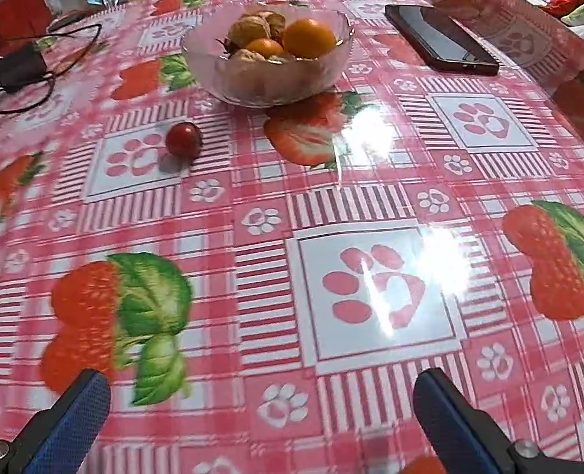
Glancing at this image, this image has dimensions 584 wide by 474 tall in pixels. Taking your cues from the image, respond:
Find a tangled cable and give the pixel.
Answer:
[19, 66]

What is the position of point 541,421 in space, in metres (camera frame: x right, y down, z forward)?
(0.115, 0.079, 0.119)

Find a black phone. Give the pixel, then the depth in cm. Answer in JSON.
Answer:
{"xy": [440, 38], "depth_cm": 30.6}

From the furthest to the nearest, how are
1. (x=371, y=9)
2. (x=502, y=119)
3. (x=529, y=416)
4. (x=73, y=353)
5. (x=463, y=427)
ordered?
(x=371, y=9), (x=502, y=119), (x=73, y=353), (x=529, y=416), (x=463, y=427)

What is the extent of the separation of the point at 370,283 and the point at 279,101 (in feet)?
0.460

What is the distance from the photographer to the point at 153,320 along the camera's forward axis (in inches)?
6.11

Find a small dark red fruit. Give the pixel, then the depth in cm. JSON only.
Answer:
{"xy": [183, 139], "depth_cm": 20.5}

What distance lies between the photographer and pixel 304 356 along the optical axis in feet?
0.470

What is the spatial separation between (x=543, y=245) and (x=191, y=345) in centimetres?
19.6

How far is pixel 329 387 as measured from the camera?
0.444 feet

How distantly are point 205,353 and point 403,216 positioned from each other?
12.1 cm

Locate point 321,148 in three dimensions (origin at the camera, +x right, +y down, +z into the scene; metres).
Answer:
(0.019, -0.054, 0.218)

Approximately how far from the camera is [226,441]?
0.404 ft

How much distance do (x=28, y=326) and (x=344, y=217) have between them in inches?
7.10

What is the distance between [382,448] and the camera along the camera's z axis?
12.0 cm

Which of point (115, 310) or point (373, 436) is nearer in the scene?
point (373, 436)

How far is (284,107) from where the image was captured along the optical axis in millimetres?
245

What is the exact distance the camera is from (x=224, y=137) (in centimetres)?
22.9

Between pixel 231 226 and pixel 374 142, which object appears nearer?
pixel 231 226

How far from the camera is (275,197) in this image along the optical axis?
19.5 centimetres
